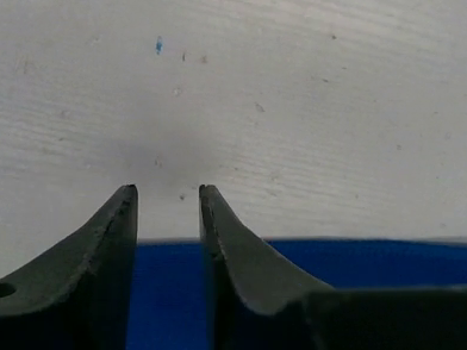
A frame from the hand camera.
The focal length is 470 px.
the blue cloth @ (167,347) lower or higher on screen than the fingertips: lower
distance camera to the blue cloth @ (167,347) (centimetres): 21
